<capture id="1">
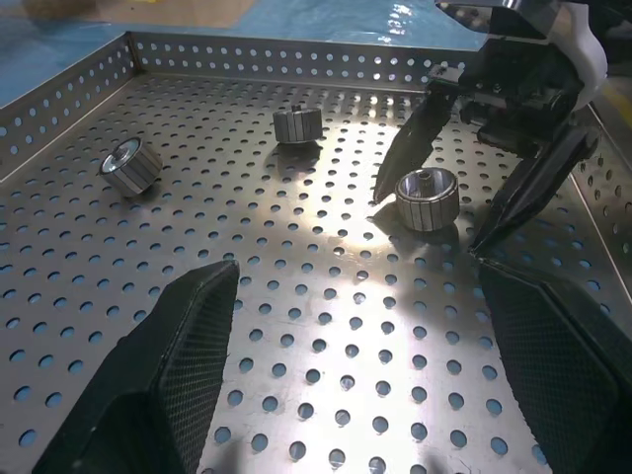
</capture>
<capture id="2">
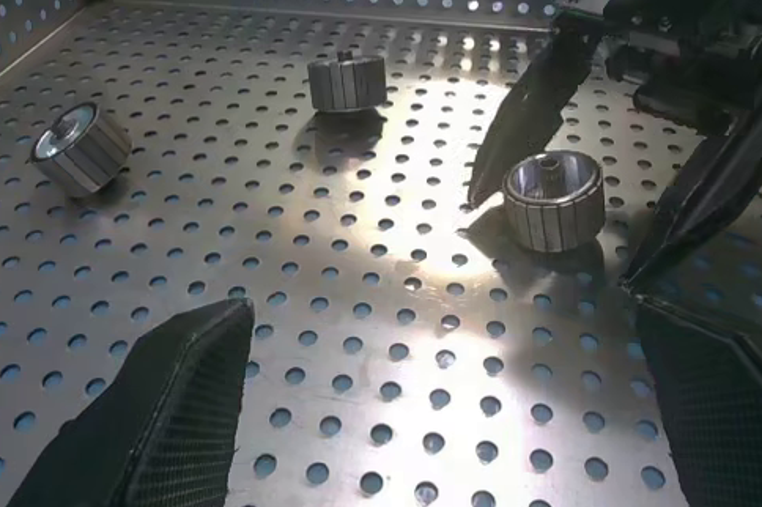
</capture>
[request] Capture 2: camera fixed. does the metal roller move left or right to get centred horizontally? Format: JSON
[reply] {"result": "left"}
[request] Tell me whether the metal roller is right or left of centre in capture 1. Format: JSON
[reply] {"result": "right"}
